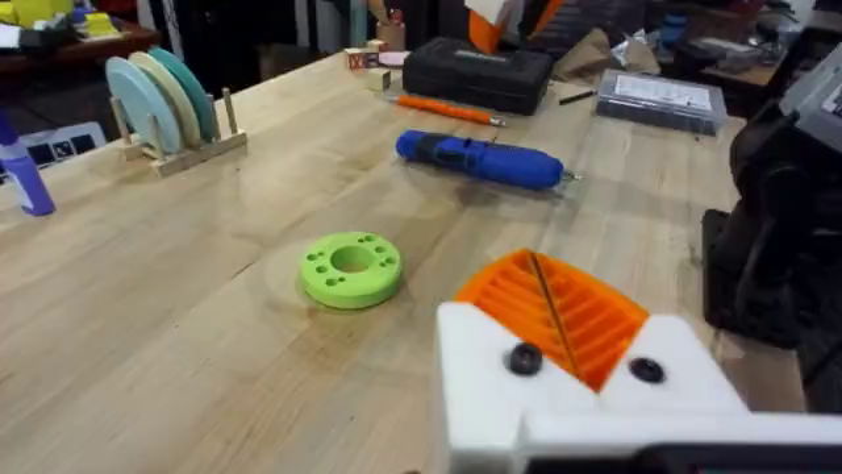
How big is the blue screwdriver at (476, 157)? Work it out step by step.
Actual size ~ 20.3 cm
Endpoints: (398, 141), (561, 175)
Size in the image = sqrt((561 - 398)**2 + (175 - 141)**2) = 167 px
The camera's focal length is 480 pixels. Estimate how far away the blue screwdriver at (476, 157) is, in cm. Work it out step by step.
Depth = focal length * actual size / size in the image = 480 * 20.3 / 167 = 58.3 cm
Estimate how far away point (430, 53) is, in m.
0.83
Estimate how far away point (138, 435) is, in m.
0.30
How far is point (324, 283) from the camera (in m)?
0.40
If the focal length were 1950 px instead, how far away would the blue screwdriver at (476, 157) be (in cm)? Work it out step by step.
Depth = focal length * actual size / size in the image = 1950 * 20.3 / 167 = 237.0 cm
